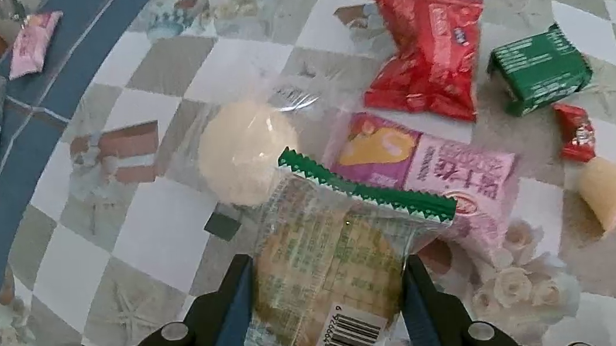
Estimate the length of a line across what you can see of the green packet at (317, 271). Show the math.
Real size ~ 5.1 cm
Endpoints: (253, 249), (400, 300)
Size in pixels = sqrt((400 - 253)**2 + (300 - 249)**2) = 156 px
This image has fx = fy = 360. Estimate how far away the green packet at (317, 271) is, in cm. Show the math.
Depth = focal length * real size / size in pixels = 360 * 5.1 / 156 = 11.8 cm
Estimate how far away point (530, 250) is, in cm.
17.6
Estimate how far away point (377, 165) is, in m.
0.17
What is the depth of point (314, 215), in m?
0.12
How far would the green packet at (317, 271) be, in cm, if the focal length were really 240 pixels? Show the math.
Depth = focal length * real size / size in pixels = 240 * 5.1 / 156 = 7.8 cm
